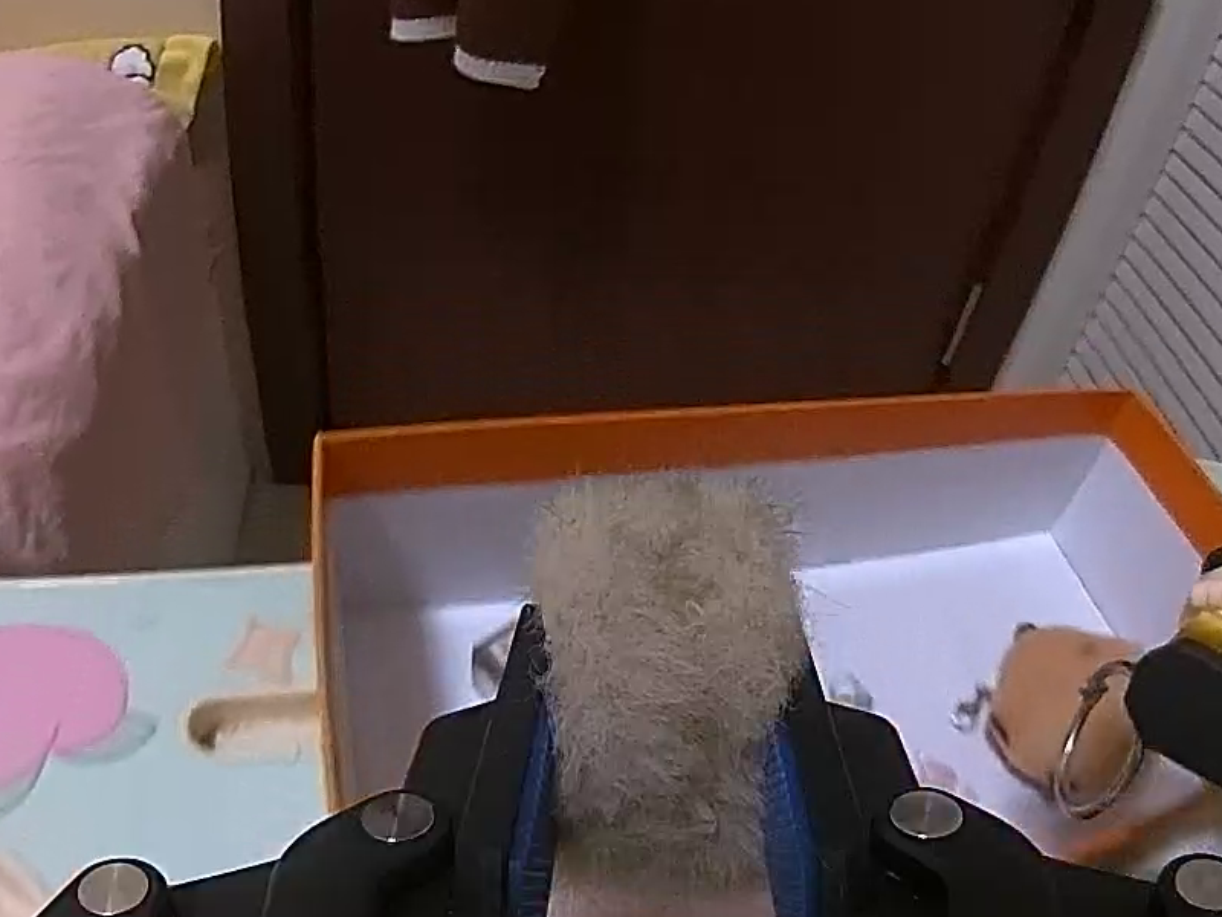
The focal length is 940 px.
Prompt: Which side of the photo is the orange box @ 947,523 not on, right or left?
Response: Left

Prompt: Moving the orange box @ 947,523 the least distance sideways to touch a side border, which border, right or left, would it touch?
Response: Right

